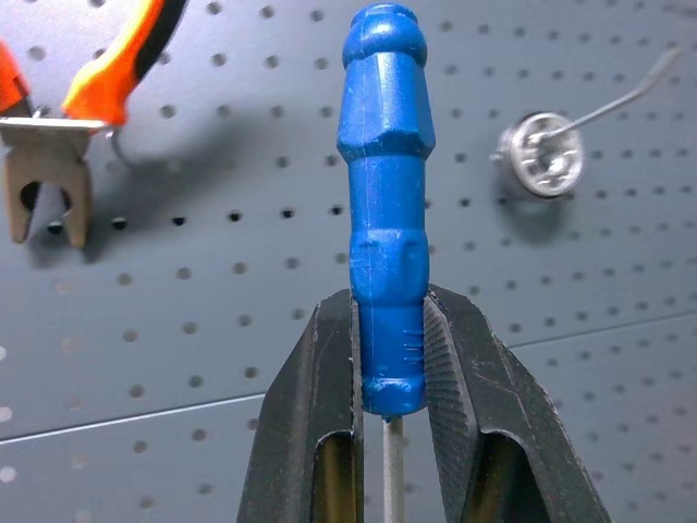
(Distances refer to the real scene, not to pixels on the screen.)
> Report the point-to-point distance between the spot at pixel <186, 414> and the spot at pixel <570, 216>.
26.3 centimeters
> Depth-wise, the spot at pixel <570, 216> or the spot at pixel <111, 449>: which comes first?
The spot at pixel <111, 449>
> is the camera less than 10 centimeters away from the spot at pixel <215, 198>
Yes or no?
No
